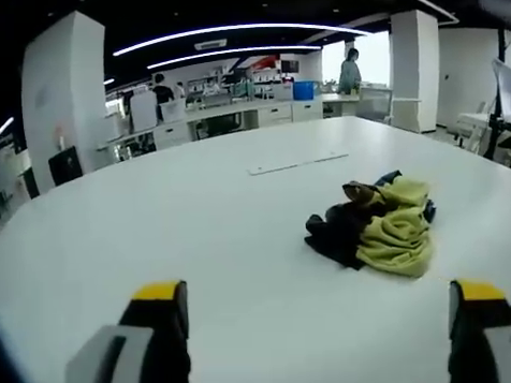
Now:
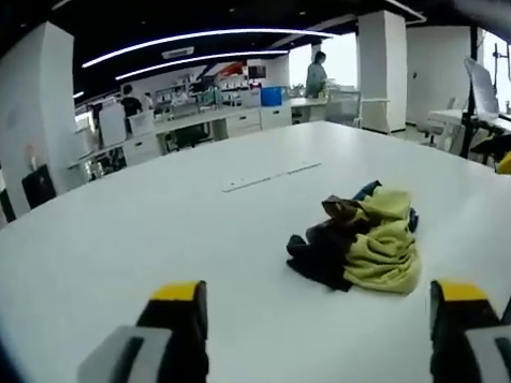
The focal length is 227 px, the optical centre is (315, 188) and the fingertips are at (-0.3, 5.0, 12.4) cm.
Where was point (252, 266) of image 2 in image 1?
[270, 242]
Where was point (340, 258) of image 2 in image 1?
[355, 237]
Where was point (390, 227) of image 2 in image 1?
[405, 213]
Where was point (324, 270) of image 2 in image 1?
[340, 250]
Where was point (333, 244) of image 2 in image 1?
[351, 226]
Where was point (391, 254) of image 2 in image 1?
[403, 238]
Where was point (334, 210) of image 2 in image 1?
[353, 193]
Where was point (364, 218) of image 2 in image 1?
[381, 201]
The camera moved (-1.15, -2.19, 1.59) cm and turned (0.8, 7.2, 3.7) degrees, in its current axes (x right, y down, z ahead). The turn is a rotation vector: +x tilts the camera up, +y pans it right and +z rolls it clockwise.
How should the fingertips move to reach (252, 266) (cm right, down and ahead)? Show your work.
In image 1: (270, 242)
Lens distortion: too large to triangulate
Estimated depth ≈ 30.6 cm
Right of the camera ≈ -9.1 cm
Down from the camera ≈ 11.4 cm
Offset = (right, down, depth) − fingertips = (-9.1, 11.4, 30.6) − (-0.3, 5.0, 12.4) = (-8.8, 6.4, 18.2) cm
Between the fingers? no
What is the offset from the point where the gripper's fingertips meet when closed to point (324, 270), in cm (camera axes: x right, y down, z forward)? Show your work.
In image 1: (340, 250)
Lens distortion: too large to triangulate
Estimated depth ≈ 27.9 cm
Right of the camera ≈ 1.2 cm
Down from the camera ≈ 10.7 cm
Offset = (right, down, depth) − fingertips = (1.2, 10.7, 27.9) − (-0.3, 5.0, 12.4) = (1.5, 5.7, 15.5) cm
Between the fingers? no
